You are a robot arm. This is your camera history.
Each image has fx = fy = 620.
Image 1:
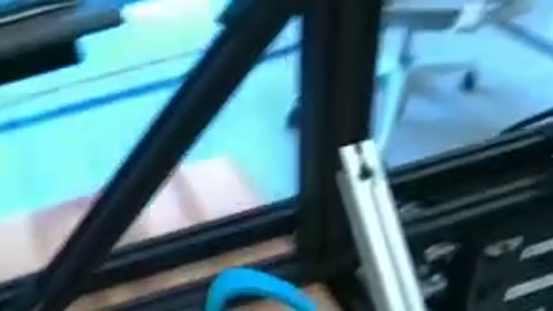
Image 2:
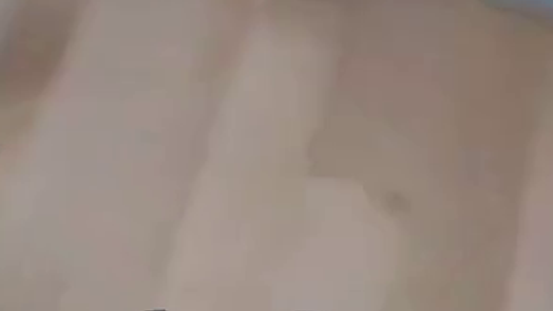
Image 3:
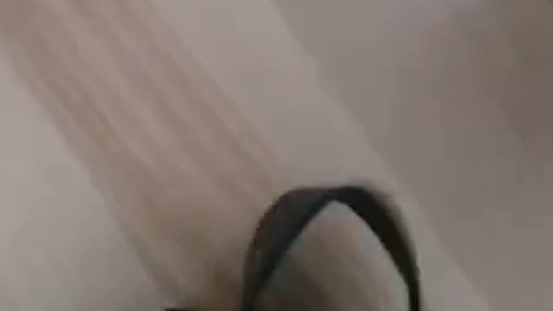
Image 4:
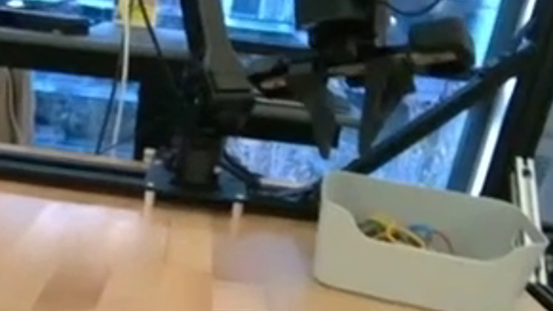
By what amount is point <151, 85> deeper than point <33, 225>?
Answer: approximately 50 cm
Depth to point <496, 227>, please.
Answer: approximately 68 cm
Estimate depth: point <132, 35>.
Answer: approximately 116 cm
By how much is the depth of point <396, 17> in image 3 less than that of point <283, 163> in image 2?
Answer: 19 cm
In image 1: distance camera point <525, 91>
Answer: approximately 209 cm
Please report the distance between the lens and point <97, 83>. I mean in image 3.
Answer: approximately 10 cm
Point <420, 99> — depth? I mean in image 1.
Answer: approximately 207 cm
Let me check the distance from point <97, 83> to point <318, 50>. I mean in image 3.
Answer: approximately 4 cm
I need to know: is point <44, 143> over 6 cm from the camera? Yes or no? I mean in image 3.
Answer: yes
